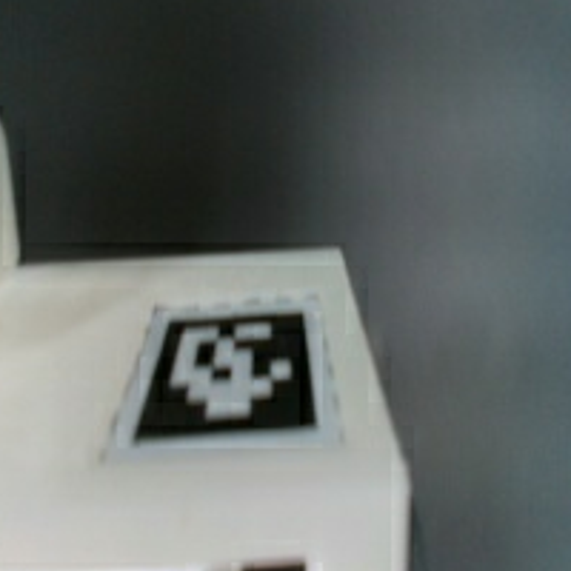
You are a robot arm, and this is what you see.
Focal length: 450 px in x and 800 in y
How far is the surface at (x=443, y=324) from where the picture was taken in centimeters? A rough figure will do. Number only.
15
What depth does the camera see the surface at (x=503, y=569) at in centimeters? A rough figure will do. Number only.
17
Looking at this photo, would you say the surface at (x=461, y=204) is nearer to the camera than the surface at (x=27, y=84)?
No.
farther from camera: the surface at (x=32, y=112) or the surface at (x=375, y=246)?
surface at (x=375, y=246)
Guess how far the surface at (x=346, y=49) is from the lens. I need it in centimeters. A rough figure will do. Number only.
13
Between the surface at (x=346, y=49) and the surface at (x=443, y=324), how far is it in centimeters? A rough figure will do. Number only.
6
